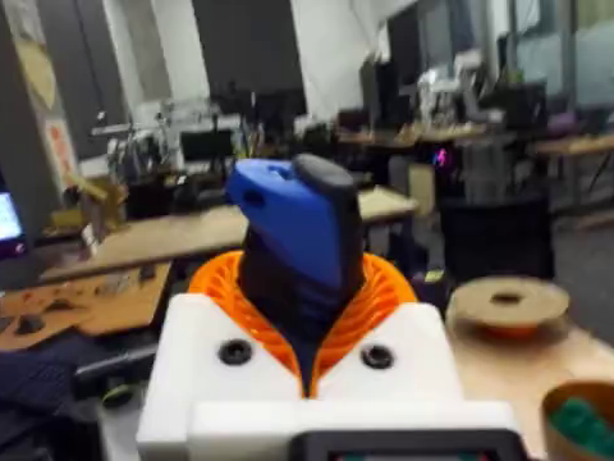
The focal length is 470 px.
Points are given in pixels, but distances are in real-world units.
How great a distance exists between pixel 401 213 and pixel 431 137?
2.561 metres

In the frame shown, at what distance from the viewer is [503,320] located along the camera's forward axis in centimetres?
80.4

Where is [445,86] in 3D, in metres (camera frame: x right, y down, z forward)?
(1.529, -1.593, 5.175)

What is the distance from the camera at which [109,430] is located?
30.2 centimetres

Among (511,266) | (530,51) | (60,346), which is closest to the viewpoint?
(60,346)

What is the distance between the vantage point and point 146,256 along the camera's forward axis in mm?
2171

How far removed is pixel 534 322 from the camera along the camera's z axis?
2.578ft

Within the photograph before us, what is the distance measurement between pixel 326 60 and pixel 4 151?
507.0 centimetres

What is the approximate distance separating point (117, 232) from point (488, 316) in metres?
2.496

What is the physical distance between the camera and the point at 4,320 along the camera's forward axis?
1.551m

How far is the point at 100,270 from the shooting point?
2.130 m

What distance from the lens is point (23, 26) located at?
287.8 cm

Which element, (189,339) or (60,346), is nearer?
(189,339)

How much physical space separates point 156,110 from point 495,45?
4.569 meters

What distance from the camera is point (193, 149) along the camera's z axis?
14.661ft

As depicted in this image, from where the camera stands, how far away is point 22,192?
110.60 inches

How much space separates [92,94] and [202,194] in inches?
110.77

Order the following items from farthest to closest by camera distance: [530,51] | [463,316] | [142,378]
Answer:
1. [530,51]
2. [463,316]
3. [142,378]

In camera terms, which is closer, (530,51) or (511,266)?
(511,266)

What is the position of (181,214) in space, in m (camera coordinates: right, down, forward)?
(-0.842, -0.107, 3.104)

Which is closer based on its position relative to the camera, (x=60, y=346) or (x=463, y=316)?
(x=463, y=316)

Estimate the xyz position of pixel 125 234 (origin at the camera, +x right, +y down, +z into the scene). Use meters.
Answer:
(-1.060, 0.026, 2.714)

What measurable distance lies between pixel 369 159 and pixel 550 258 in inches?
154.46
